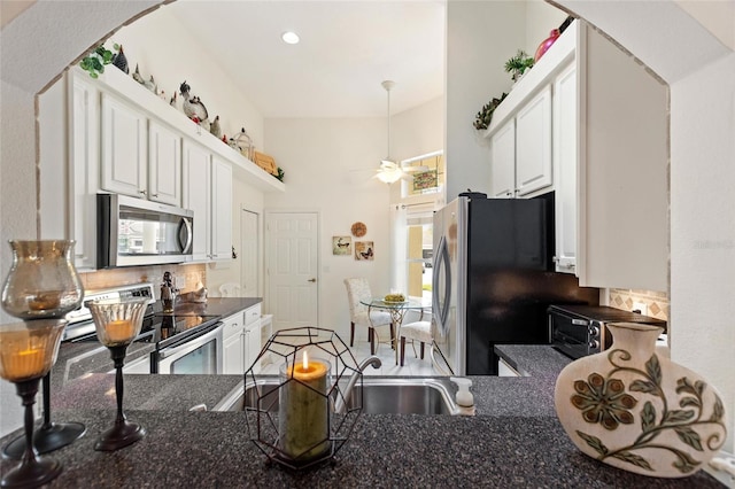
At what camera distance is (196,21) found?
117 inches

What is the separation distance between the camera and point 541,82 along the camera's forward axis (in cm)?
184

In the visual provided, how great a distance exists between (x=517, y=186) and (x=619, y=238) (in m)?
1.49

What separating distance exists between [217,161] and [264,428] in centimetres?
306

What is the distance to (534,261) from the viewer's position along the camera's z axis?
199 centimetres

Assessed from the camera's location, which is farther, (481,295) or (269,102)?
(269,102)

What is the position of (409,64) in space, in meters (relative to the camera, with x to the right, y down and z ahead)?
(0.45, -1.95, 3.60)

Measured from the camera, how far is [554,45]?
1.70 m

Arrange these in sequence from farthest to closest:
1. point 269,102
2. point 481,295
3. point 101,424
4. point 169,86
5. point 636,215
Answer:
point 269,102, point 169,86, point 481,295, point 636,215, point 101,424

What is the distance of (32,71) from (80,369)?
3.82 feet

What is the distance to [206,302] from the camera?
3.07 metres

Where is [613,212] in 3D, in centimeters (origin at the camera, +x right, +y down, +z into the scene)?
(66, -8, 89)

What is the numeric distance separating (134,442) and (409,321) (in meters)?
4.20

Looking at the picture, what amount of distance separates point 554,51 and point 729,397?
1.72 m

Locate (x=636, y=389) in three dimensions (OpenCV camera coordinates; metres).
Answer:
(0.44, 0.24, 0.54)

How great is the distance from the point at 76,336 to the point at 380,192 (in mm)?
3915

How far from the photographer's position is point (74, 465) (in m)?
0.54

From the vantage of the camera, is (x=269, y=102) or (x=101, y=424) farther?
(x=269, y=102)

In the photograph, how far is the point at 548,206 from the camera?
1.97 m

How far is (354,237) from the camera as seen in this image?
5.05m

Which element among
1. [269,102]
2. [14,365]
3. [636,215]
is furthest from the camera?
[269,102]

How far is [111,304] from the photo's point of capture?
2.23 feet

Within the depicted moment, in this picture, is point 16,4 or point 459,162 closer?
point 16,4
